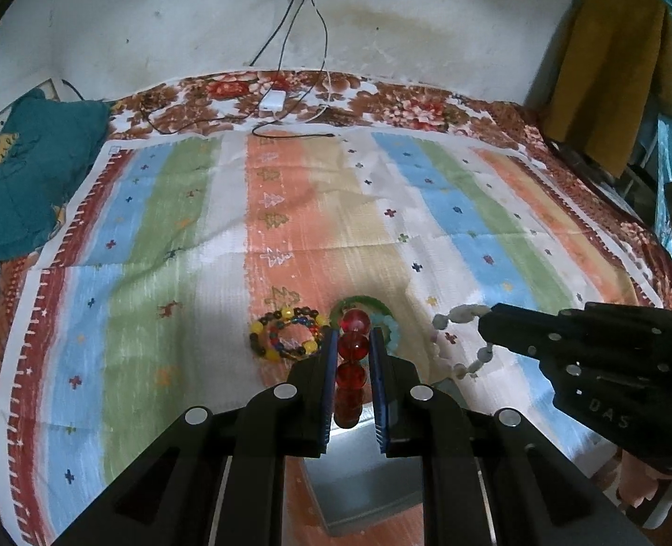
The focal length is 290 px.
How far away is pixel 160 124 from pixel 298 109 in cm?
39.8

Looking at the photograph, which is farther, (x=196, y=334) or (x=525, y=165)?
(x=525, y=165)

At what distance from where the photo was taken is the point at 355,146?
0.63 metres

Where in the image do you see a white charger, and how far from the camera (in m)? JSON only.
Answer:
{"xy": [272, 99], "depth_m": 0.737}

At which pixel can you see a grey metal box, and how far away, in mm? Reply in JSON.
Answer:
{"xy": [362, 489], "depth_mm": 203}

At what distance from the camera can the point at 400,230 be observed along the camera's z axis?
443mm

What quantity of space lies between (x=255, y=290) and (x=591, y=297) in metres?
0.61

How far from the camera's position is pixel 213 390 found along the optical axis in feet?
0.81

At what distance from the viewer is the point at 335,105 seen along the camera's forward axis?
0.76 metres

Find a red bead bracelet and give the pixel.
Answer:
(353, 348)

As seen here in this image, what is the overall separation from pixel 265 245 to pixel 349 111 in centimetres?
58.8

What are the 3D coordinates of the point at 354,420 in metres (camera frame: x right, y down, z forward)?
(0.008, 0.068, 0.120)

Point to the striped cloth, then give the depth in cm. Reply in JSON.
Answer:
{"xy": [160, 263], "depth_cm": 33.2}

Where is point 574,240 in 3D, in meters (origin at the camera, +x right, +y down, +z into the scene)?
(0.596, -0.080, 0.538)

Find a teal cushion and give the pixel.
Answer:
[24, 170]

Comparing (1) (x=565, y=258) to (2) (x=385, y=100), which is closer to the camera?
(1) (x=565, y=258)

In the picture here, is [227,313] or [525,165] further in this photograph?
[525,165]

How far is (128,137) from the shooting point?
555 millimetres

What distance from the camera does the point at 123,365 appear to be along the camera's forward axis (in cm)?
24.2

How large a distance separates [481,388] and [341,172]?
0.45 metres

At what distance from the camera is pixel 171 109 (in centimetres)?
64.6

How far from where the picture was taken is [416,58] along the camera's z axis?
838 mm

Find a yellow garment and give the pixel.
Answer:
(615, 66)
